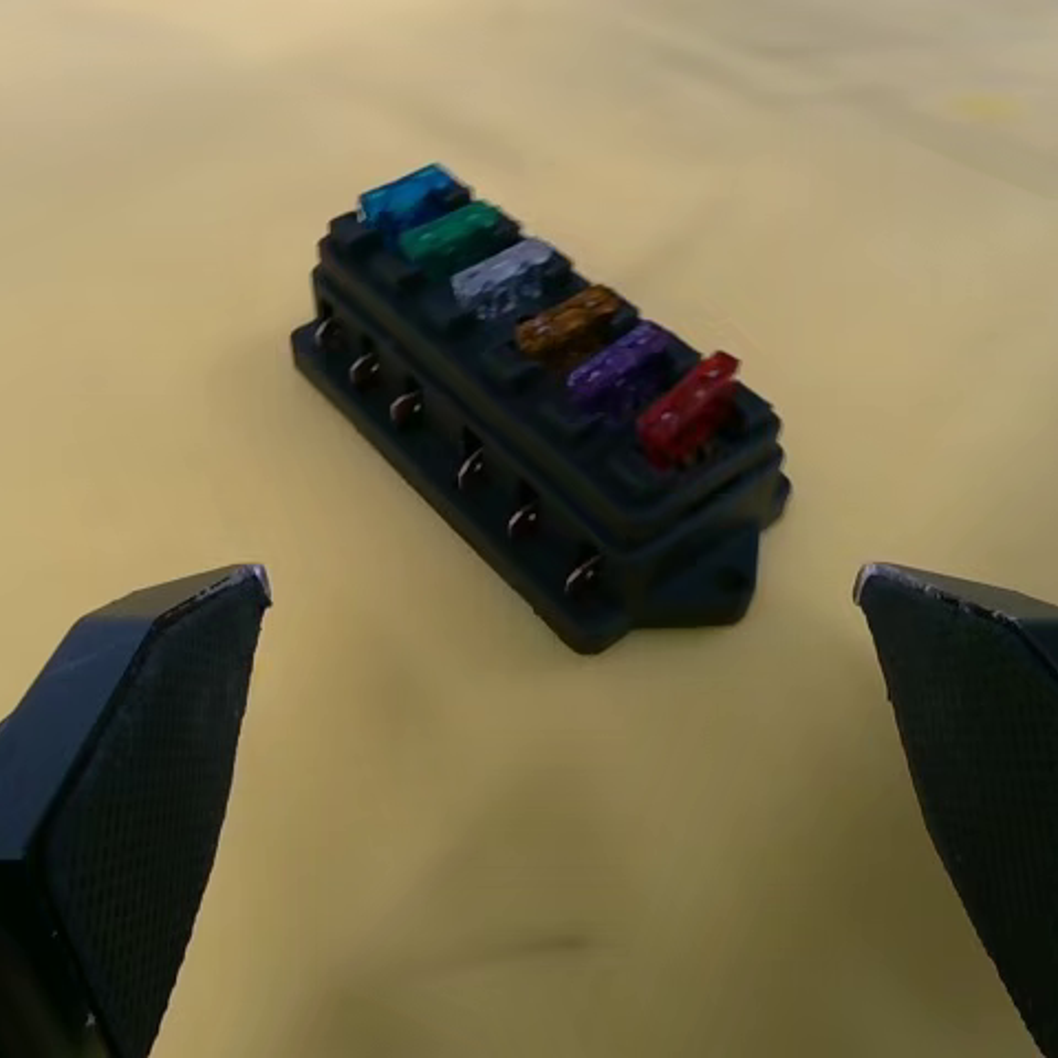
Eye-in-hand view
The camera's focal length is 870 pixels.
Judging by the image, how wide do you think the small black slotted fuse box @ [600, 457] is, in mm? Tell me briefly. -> Roughly 50 mm.
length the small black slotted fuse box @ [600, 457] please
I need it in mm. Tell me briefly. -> About 104 mm, I think.
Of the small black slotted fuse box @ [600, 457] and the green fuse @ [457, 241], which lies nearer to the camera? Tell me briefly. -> The small black slotted fuse box is closer to the camera.
